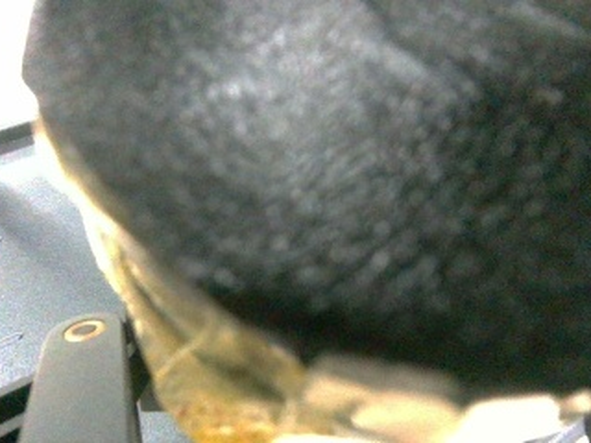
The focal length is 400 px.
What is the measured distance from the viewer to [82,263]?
5.60 inches

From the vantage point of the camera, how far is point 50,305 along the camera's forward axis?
13.5 centimetres

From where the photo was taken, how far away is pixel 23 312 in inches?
5.26

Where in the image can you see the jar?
(191, 368)

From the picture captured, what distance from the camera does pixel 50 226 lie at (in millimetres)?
150

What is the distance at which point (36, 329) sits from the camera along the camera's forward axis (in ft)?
0.429

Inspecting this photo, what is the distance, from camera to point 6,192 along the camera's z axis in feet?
0.517

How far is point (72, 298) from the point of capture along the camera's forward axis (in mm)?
136

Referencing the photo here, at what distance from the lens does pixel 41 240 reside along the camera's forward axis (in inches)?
5.79
